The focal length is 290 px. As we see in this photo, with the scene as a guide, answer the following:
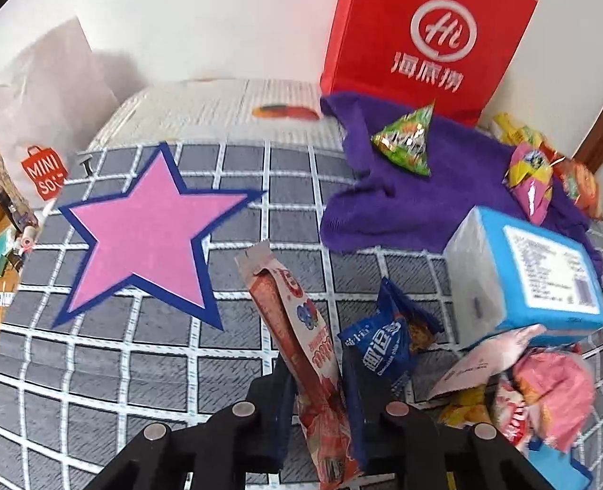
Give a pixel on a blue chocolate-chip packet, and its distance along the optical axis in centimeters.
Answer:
(387, 338), 15.2 centimeters

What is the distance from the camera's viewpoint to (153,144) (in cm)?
25.5

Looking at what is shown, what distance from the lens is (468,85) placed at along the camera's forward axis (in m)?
0.298

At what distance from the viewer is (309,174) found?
257 mm

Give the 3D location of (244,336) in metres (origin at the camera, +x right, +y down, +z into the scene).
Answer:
(-0.034, 0.053, 0.162)

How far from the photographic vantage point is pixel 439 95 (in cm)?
31.9

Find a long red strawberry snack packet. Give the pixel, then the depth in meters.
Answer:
(304, 353), 0.089 meters

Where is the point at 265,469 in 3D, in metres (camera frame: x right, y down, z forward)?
(-0.010, 0.057, 0.058)

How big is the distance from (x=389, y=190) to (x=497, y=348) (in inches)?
5.17

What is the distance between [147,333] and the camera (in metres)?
0.153

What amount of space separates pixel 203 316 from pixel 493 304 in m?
0.178

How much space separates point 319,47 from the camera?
1.223 ft

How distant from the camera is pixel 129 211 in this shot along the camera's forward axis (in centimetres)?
21.0

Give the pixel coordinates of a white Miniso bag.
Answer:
(43, 139)

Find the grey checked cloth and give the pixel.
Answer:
(133, 377)

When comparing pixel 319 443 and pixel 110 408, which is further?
pixel 110 408

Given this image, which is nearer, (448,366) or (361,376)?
(361,376)

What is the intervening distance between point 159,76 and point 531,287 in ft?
1.766

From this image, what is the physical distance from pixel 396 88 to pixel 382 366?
0.329m

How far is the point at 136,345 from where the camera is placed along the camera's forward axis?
5.75 inches
